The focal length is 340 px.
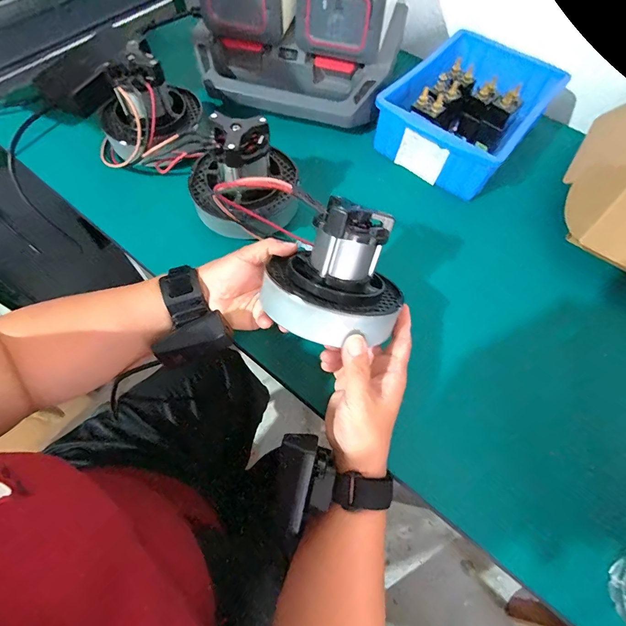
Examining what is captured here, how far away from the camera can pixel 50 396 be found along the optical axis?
12.02 inches

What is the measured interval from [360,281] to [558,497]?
0.872ft

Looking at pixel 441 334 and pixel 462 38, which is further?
pixel 462 38

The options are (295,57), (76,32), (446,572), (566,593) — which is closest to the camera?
(566,593)

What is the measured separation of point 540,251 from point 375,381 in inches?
12.00

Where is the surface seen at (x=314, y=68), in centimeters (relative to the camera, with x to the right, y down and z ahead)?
(0.2, -34.4, 48.6)

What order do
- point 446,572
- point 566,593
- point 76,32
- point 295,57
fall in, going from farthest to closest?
1. point 446,572
2. point 76,32
3. point 295,57
4. point 566,593

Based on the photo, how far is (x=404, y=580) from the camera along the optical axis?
89.8cm

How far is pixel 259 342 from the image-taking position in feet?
1.19

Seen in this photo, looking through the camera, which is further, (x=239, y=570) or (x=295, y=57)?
(x=295, y=57)

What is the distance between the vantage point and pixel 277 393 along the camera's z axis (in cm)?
108.6

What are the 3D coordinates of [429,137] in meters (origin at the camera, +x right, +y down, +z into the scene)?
(0.147, -0.222, 0.436)

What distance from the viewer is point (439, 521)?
95.2cm

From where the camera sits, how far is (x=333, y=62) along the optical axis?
1.563 ft

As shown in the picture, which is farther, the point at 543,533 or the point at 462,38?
the point at 462,38

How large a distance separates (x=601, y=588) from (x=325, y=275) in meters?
0.34

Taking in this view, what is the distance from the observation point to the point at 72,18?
22.13 inches

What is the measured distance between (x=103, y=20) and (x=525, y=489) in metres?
0.93

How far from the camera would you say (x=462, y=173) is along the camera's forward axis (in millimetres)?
439

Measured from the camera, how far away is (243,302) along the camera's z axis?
0.34m

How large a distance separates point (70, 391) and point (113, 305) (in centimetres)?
8.6

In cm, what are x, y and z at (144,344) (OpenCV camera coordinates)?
(-16.1, 3.0, 32.9)

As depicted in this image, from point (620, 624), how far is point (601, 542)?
0.181 ft
